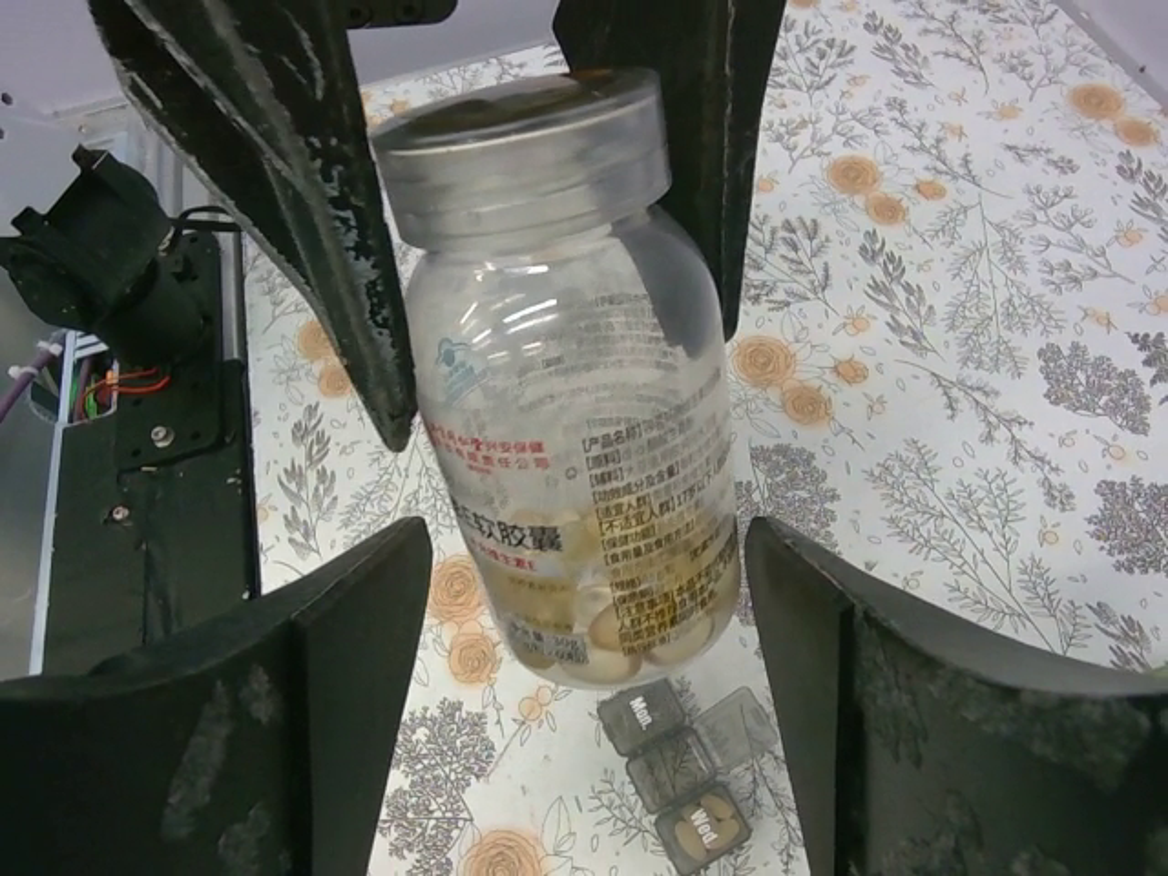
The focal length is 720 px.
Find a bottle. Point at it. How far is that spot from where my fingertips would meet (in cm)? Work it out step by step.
Where the fingertips would meet: at (582, 539), depth ≈ 14.9 cm
Bottle: at (566, 320), depth ≈ 9.3 cm
Forward = object depth - fingertip depth = 9.3 - 14.9 = -5.6 cm
Right of the fingertips ≈ -0.1 cm
Down from the fingertips ≈ -3.6 cm
Distance = √(forward² + right² + down²) = √((-5.6)² + (-0.1)² + (-3.6)²) = 6.7 cm
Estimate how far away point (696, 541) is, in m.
0.116
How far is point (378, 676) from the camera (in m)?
0.118
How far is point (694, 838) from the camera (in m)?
0.322
